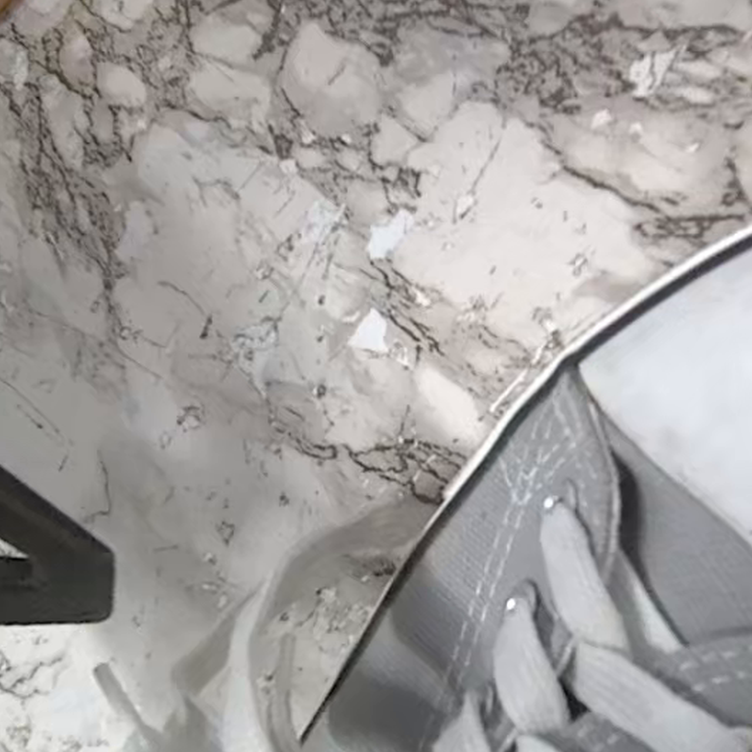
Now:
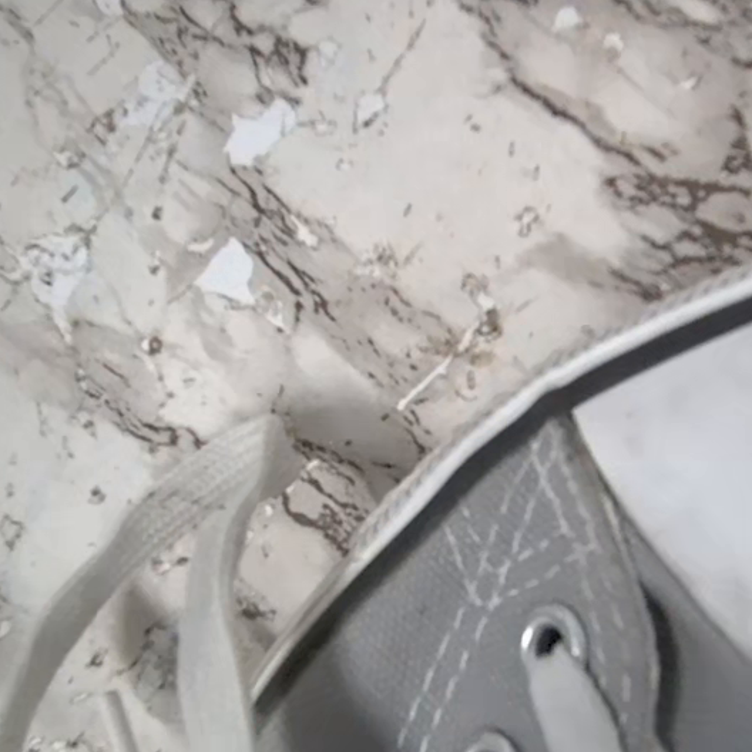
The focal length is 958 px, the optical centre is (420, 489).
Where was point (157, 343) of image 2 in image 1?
[323, 389]
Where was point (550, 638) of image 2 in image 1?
[556, 502]
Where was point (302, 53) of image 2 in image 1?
[417, 176]
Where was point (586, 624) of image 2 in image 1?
[576, 485]
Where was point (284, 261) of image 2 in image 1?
[407, 319]
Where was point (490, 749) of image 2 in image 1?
[519, 593]
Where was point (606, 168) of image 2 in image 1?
[634, 218]
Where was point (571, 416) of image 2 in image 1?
[577, 367]
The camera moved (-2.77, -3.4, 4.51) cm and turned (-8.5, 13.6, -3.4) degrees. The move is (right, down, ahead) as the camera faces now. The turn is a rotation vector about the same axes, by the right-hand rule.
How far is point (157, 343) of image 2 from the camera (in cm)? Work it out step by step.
Match in image 1: (323, 389)
Lens distortion: small, but non-square pixels can throw off triangulation
Depth ≈ 16.2 cm
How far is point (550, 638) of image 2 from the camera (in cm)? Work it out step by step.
Match in image 1: (556, 502)
Lens distortion: small, but non-square pixels can throw off triangulation
Depth ≈ 10.5 cm
